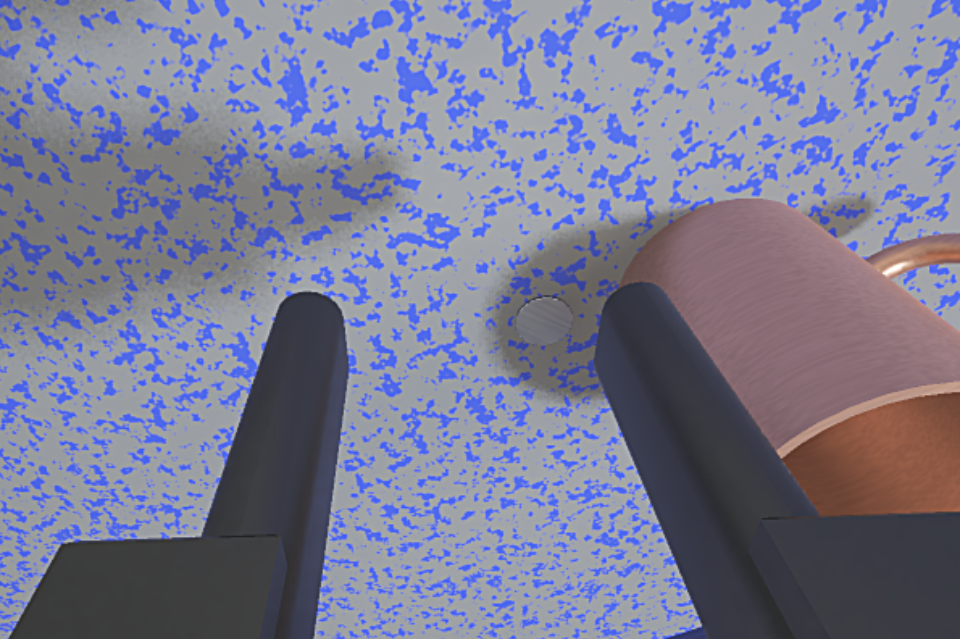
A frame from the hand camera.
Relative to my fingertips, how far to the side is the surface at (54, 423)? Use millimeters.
The sideways correction needed to align the end effector with the surface at (54, 423) is 172 millimeters to the left.
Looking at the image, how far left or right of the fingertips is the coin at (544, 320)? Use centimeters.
The lateral shift required before the jaws line up with the coin at (544, 320) is 4.1 centimeters to the right.
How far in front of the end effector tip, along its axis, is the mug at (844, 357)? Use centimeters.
Measured along the approach axis, the fingertips are short of the mug at (844, 357) by 1.5 centimeters.
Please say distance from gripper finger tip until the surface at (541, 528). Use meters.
The gap from the gripper tips to the surface at (541, 528) is around 0.228 meters.
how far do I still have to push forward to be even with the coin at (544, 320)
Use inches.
The forward offset of the coin at (544, 320) from the gripper's fingertips along the tool axis is 4.0 inches.
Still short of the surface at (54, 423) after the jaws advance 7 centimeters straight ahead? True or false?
True.
